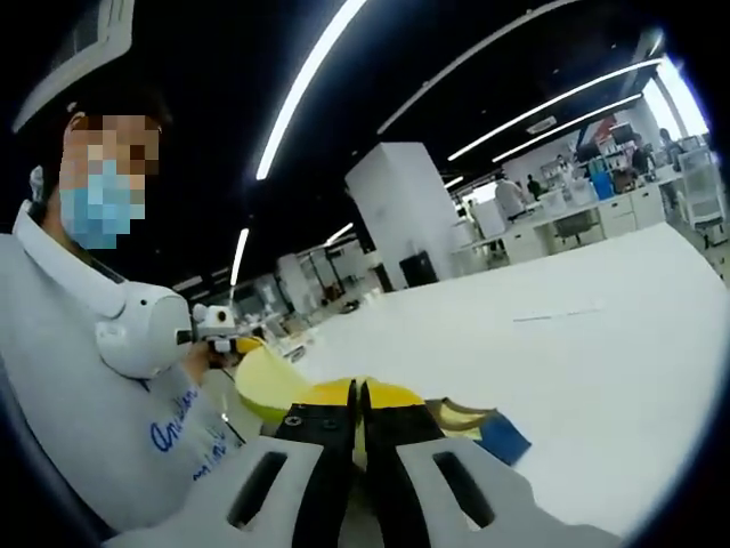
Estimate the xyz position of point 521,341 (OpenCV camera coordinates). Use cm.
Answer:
(40.5, 17.0, 49.3)

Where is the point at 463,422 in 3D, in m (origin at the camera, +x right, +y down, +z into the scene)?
(0.186, 0.269, 0.348)

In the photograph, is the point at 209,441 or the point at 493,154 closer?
the point at 209,441

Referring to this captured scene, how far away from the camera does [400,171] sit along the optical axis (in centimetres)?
315.6

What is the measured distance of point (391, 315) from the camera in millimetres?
1320

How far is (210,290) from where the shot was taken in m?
5.574

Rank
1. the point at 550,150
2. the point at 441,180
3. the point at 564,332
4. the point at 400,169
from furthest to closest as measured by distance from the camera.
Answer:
the point at 550,150
the point at 441,180
the point at 400,169
the point at 564,332

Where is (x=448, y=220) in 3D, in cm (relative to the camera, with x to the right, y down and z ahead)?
(131.2, -79.6, 338.0)

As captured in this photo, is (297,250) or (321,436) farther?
(297,250)

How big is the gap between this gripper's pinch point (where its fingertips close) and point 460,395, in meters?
0.420

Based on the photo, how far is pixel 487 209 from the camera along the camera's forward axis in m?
2.347

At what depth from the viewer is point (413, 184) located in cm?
321.1

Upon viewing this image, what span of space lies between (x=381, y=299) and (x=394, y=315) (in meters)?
0.581

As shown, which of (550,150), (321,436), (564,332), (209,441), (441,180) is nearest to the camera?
(321,436)

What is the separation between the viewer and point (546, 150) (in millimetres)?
4320

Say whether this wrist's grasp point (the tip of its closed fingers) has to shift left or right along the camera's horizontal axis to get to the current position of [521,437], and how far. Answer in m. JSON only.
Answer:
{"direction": "right", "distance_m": 0.234}

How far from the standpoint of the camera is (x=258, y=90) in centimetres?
161.9

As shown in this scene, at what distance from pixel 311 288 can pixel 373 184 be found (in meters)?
3.321

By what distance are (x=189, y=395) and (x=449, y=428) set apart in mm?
419

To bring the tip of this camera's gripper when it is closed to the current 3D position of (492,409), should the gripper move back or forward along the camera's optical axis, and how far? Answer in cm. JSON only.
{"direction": "forward", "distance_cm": 21.6}

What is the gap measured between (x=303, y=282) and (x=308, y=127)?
410.8 cm

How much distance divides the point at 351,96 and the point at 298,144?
3.098ft

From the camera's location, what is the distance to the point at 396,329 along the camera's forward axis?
1.064 metres

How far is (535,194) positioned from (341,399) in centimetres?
667.5

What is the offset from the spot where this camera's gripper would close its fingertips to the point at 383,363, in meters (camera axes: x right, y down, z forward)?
(0.066, 0.244, 0.643)

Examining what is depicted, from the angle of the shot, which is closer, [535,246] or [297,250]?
[535,246]

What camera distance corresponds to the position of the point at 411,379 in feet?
1.954
